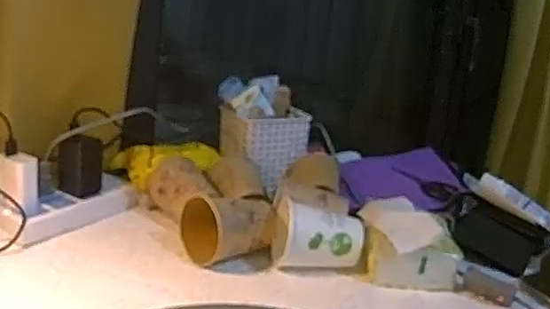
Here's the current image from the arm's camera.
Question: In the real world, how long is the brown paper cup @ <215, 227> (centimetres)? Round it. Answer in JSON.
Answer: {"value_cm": 9}

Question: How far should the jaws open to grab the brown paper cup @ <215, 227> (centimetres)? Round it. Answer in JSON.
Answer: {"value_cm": 6}

